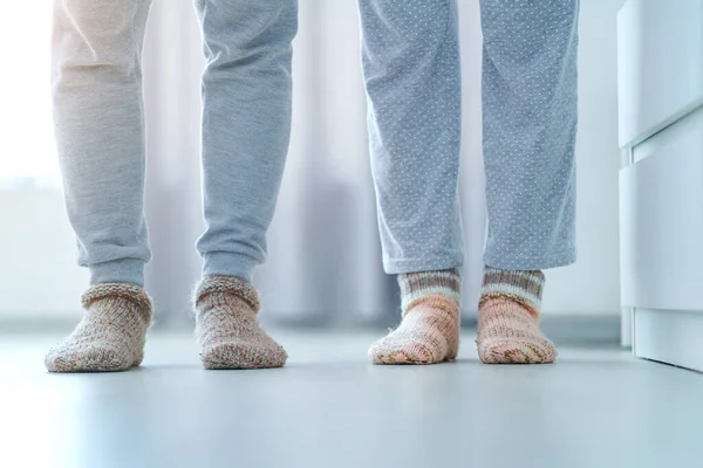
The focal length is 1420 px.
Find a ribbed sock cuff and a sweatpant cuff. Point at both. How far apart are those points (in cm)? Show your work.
Ribbed sock cuff: pixel (225, 288), depth ≈ 235.8 cm
Sweatpant cuff: pixel (229, 265), depth ≈ 236.7 cm
Offset across the image ≈ 3.9 cm
Depth offset = 236.7 − 235.8 = 0.9 cm
Total distance = √(offset across the image² + depth offset²) = √(3.9² + 0.9²) = 4.0 cm
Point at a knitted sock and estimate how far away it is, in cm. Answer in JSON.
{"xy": [106, 331], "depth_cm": 228.6}
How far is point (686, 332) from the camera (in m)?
2.38
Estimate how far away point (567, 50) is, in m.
2.40
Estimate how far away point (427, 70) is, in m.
2.45
